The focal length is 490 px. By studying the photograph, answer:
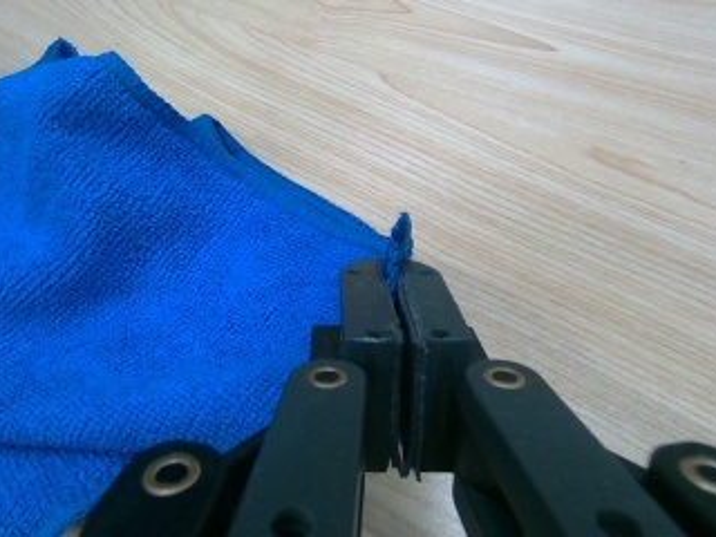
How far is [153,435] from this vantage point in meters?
0.100

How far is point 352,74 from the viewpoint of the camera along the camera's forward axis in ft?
0.694

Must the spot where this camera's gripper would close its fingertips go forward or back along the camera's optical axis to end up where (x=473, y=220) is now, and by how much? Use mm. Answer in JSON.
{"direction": "forward", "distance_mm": 49}

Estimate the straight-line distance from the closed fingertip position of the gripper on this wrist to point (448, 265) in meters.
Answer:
0.046

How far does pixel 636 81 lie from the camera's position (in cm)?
19.4

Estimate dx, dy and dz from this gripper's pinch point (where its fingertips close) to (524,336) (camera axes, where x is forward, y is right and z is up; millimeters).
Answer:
(25, 41, -13)

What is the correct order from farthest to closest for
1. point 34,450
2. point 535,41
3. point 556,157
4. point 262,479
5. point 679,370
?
point 535,41 > point 556,157 > point 679,370 > point 34,450 > point 262,479

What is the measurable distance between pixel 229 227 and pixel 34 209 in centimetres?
6.6

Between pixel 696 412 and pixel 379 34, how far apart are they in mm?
194

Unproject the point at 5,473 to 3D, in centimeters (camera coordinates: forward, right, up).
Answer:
(9.8, -7.3, -4.2)

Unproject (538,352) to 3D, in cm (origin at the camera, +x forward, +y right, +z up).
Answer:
(13.4, 4.9, -2.3)

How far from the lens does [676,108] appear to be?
0.184 meters

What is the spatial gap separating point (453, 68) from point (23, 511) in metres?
0.206

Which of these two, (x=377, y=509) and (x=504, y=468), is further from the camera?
(x=377, y=509)

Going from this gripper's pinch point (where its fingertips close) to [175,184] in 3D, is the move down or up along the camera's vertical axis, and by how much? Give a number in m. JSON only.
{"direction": "up", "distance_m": 0.033}

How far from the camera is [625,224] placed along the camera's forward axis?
0.512ft

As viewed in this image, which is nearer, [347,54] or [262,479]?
[262,479]

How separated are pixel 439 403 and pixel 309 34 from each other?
0.209 metres

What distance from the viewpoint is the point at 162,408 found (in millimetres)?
106

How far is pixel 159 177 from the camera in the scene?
150 millimetres

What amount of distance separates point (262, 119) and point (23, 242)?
99mm

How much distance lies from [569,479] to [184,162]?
143 millimetres

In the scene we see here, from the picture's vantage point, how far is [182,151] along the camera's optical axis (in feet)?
0.513

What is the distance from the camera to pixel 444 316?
83mm

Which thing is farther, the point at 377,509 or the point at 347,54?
the point at 347,54

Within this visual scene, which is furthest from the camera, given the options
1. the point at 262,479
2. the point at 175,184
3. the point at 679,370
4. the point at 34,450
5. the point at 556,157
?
the point at 556,157

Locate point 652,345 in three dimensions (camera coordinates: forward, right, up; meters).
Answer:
(0.133, 0.079, -0.021)
